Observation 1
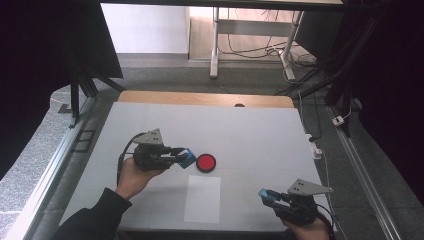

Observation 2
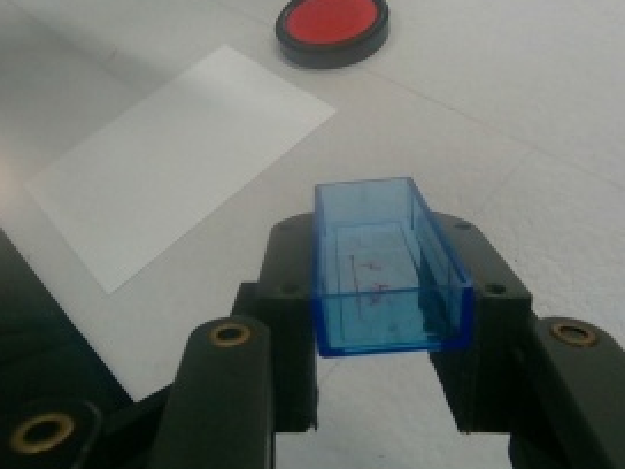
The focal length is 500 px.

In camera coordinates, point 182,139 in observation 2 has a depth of 27.8 centimetres.
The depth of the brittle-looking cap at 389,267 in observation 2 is 8.6 centimetres.
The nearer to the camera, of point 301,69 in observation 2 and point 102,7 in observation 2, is point 301,69 in observation 2.
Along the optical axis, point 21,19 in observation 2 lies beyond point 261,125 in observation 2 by 11.4 centimetres.
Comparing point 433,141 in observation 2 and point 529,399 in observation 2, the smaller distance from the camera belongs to point 529,399 in observation 2.
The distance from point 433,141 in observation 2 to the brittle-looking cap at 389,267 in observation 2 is 17.2 centimetres.
